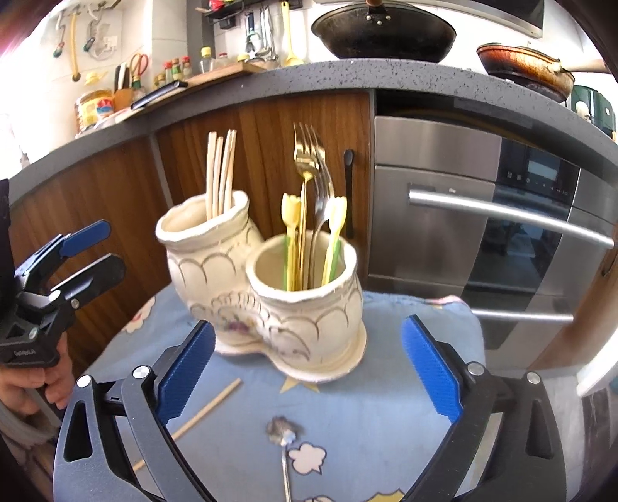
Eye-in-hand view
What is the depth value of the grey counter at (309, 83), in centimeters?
26.1 centimeters
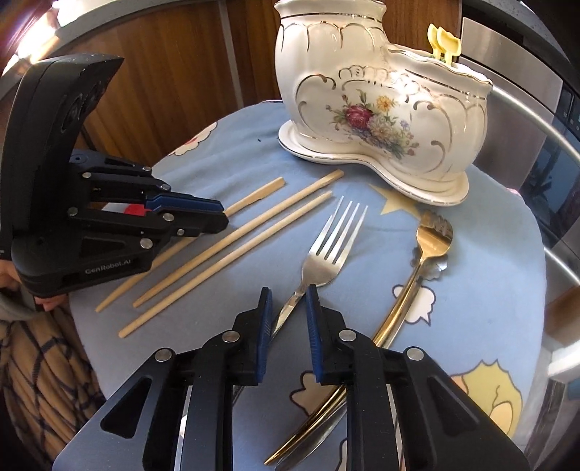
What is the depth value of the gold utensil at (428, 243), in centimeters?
12.7 centimeters
